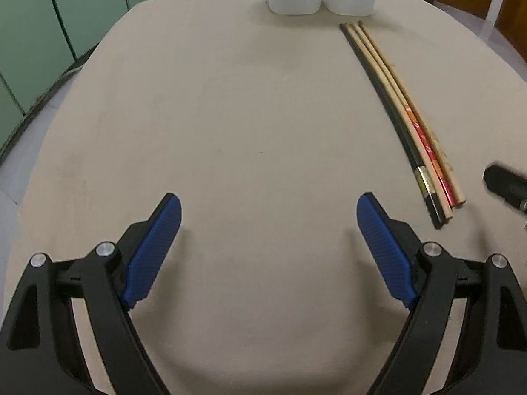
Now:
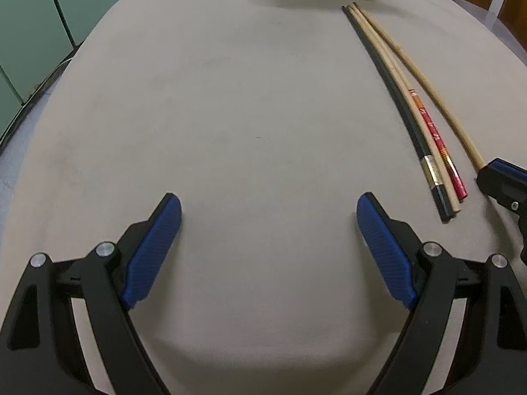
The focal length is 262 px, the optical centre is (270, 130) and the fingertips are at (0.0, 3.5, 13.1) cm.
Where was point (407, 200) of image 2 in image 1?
[401, 207]
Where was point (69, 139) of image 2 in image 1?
[74, 150]
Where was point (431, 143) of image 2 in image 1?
[423, 154]
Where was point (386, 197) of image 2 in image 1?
[383, 201]
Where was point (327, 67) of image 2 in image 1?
[327, 83]
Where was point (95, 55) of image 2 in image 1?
[100, 73]
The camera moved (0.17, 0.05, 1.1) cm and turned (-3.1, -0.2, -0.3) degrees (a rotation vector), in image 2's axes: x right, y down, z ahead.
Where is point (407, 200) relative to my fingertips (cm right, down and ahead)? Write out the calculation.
Match in image 1: (401, 207)
Lens distortion: too large to triangulate
Estimated depth ≈ 12.6 cm
Right of the camera ≈ 7.5 cm
Down from the camera ≈ 3.8 cm
From the fingertips = (right, down, depth) - fingertips = (7.5, 3.8, 12.6) - (0.0, 3.5, 13.1) = (7.5, 0.3, -0.5) cm
Would the fingertips close on that exact spot? no
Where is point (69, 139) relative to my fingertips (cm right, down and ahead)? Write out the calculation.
Match in image 1: (74, 150)
Lens distortion: too large to triangulate
Estimated depth ≈ 15.0 cm
Right of the camera ≈ -14.7 cm
Down from the camera ≈ 0.7 cm
From the fingertips = (right, down, depth) - fingertips = (-14.7, 0.7, 15.0) - (0.0, 3.5, 13.1) = (-14.7, -2.8, 1.9) cm
Would the fingertips close on that exact spot? no
